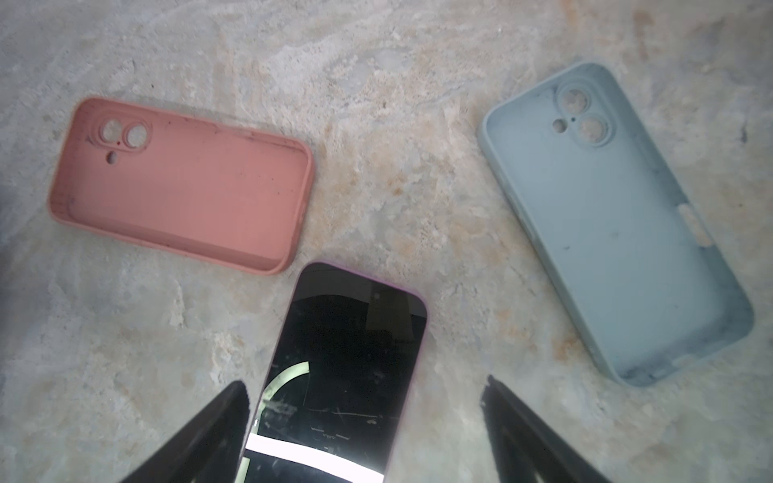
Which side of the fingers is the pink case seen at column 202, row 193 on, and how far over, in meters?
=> For the pink case seen at column 202, row 193: 0.096 meters left.
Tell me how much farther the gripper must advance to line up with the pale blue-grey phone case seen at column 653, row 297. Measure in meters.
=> Approx. 0.049 meters.
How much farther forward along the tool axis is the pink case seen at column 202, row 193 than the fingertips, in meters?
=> I'd say 0.098 meters.
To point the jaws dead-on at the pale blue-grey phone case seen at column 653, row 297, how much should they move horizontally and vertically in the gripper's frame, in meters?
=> Slide 0.149 meters right and 0.001 meters up.
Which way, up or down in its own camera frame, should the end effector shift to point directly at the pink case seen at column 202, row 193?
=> Nudge it up.
